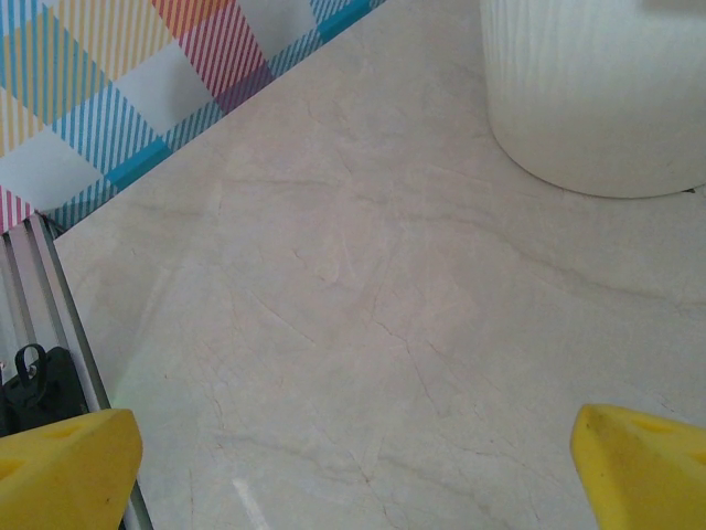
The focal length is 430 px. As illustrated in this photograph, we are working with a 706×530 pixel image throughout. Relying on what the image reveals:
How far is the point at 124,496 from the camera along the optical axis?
0.289 feet

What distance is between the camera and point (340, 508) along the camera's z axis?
0.294m

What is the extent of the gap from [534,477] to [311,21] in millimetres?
585

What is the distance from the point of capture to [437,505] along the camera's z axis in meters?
0.280

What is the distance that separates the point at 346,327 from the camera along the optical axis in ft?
1.167

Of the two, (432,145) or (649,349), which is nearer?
(649,349)

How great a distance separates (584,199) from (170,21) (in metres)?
0.472

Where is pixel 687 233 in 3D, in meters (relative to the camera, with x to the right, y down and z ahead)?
(0.253, -0.025, 0.319)

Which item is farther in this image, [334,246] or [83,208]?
[83,208]

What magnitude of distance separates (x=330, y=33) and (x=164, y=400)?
52.6 cm

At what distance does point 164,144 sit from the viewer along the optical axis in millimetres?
578

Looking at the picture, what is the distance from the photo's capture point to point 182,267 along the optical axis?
433 millimetres

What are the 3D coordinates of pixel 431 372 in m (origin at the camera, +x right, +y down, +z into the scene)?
(0.062, 0.078, 0.321)

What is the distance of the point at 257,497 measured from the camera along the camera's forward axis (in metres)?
0.311

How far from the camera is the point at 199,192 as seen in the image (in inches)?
18.77

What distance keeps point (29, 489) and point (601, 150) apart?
0.364 metres

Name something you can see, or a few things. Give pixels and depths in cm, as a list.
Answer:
- metal rail (44, 320): 44.7 cm
- bin (596, 99): 28.4 cm

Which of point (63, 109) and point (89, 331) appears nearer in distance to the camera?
point (89, 331)
